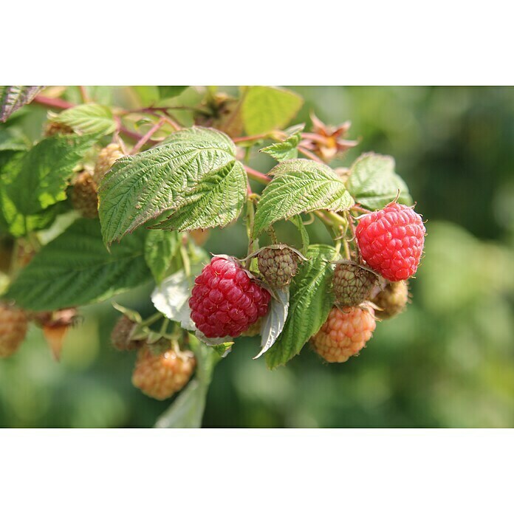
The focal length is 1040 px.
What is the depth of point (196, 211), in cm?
25.8
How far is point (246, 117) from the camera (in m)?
0.342
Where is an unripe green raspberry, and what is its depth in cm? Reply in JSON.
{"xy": [85, 195], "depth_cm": 29.8}
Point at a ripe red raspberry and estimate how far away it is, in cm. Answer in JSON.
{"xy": [226, 300], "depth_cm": 25.8}
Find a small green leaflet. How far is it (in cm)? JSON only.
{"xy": [174, 184], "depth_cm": 25.6}
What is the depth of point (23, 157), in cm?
30.6
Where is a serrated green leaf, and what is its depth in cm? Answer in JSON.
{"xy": [80, 269], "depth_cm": 31.5}
